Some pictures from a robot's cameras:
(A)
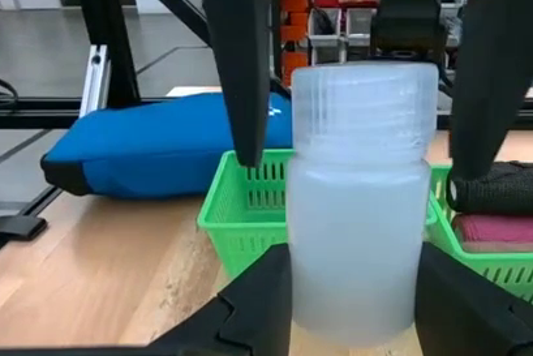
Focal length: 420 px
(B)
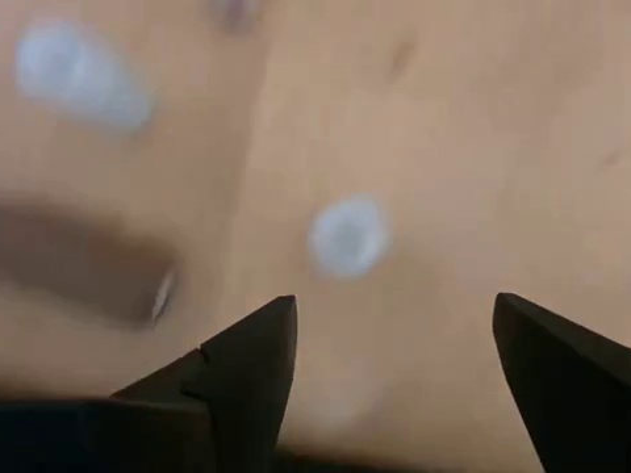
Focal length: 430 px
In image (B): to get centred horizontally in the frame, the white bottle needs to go right.
